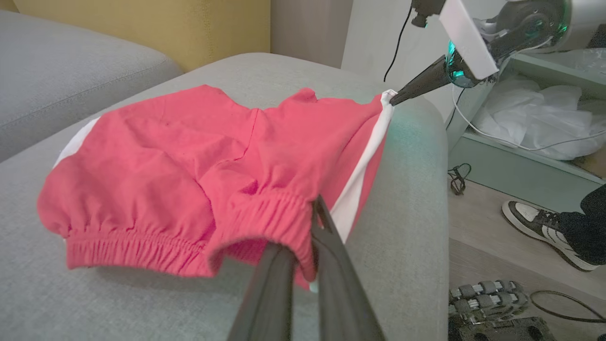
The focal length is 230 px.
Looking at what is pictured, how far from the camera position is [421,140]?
0.352 m

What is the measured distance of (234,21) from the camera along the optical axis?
615mm

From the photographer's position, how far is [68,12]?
70.2 cm

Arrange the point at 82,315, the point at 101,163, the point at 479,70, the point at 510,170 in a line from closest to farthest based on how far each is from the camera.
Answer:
the point at 82,315 → the point at 101,163 → the point at 479,70 → the point at 510,170

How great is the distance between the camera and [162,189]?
0.168 meters

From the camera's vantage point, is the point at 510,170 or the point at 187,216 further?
the point at 510,170

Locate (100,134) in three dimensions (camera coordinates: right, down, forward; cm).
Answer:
(-19.5, -4.5, 21.7)

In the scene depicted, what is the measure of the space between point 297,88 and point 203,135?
8.81 inches

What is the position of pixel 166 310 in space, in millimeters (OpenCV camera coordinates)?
(-88, 84, 147)

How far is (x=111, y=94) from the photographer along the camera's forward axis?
47.1 cm

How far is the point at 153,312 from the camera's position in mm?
145

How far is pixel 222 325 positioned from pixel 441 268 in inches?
7.47

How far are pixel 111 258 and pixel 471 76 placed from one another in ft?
1.089

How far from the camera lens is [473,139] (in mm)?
846

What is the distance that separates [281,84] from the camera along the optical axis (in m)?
0.407

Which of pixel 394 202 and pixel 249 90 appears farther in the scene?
pixel 249 90

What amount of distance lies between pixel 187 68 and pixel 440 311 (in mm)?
748

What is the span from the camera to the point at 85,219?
0.147m

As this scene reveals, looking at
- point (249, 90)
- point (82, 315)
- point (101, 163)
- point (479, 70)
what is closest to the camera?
point (82, 315)

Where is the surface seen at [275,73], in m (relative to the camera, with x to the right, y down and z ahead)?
(-0.052, -0.206, 0.444)

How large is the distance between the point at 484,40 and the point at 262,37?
71.5cm

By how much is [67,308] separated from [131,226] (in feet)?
0.213
